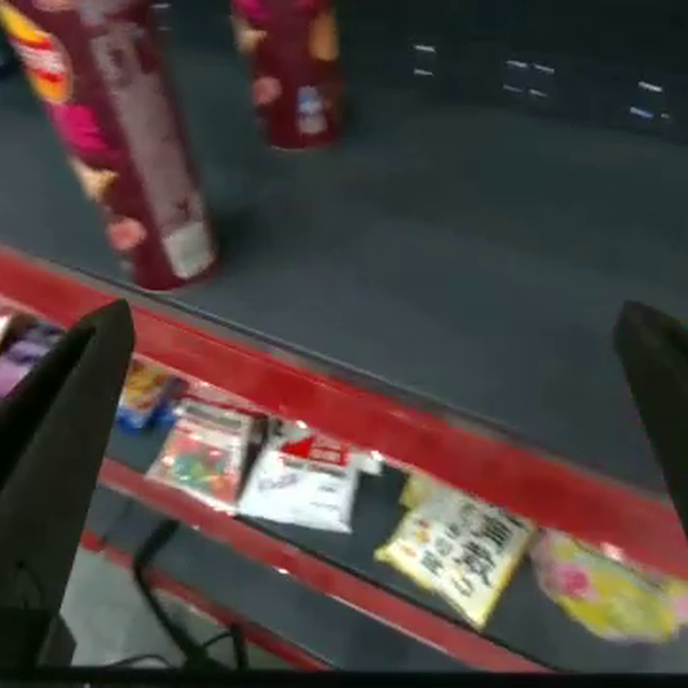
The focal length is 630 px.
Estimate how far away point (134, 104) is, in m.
0.314
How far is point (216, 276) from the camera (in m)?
0.413
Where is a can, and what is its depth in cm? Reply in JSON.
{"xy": [85, 41], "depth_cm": 28.0}
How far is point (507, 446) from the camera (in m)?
0.322
